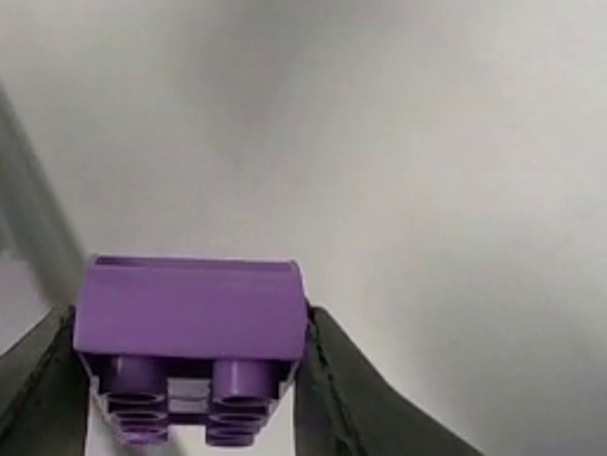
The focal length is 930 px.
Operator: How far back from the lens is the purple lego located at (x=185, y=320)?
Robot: ~127 mm
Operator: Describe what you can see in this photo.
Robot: A purple toy building block is held between two dark gripper fingers near the bottom of the photo. Behind it is a plain, blurry pale grey surface, with a darker grey strip running diagonally along the left side.
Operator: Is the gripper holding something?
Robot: Yes, the gripper is holding something between its fingers.
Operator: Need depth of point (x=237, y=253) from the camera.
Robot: ~361 mm
